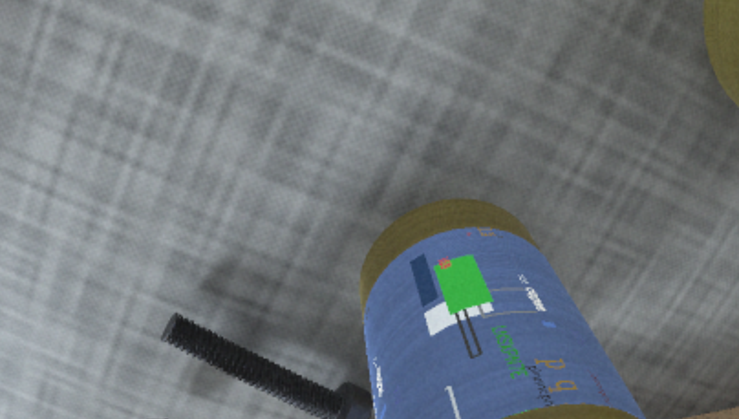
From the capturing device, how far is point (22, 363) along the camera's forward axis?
164mm

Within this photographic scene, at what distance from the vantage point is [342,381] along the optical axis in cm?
17.3

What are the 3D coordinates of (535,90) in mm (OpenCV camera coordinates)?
(36, -25, 145)

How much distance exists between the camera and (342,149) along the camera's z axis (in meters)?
0.146

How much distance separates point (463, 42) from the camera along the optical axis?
0.139 metres

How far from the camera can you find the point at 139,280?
0.156 metres

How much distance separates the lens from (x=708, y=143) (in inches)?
6.07

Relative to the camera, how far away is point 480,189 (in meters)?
0.153

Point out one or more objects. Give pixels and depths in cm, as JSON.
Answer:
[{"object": "bolt", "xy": [332, 407], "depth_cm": 16.3}, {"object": "bottle", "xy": [505, 408], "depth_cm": 9.1}]

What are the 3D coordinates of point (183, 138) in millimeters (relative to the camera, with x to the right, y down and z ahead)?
(-40, -15, 142)

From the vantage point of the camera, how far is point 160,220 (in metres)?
0.150
